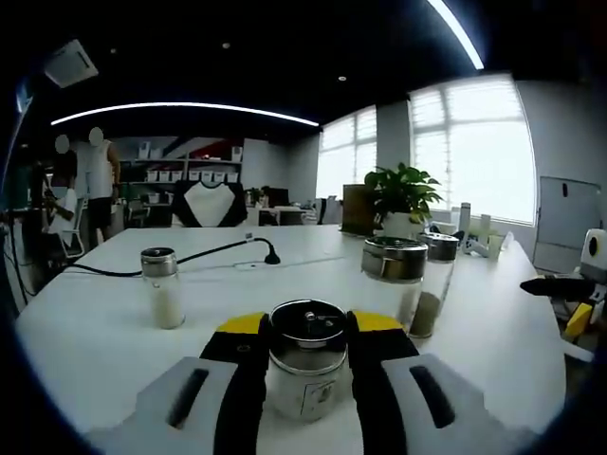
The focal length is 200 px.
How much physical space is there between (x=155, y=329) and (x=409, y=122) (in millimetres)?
2958

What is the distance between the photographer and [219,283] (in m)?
0.31

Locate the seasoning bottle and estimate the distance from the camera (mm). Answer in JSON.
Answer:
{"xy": [305, 374], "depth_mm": 84}

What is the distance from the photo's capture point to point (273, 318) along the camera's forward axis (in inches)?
3.81

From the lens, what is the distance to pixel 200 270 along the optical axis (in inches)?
14.06

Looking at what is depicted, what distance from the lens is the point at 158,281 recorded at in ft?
0.52

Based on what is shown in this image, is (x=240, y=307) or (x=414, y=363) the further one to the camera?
(x=240, y=307)

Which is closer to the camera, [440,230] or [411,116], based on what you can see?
[440,230]

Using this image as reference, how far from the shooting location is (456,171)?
178.4 cm

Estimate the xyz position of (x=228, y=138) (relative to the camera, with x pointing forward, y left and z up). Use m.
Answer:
(4.304, 2.021, 2.118)

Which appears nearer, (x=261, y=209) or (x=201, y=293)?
(x=201, y=293)

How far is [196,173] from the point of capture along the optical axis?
13.011 feet

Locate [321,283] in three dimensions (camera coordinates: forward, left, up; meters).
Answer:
(0.358, -0.019, -0.108)

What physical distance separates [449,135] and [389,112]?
1.02 meters

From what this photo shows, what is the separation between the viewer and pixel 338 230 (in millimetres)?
1061

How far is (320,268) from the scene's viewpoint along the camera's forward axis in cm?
44.4

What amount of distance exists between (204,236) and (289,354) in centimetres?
71.7

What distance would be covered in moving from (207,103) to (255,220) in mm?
2219
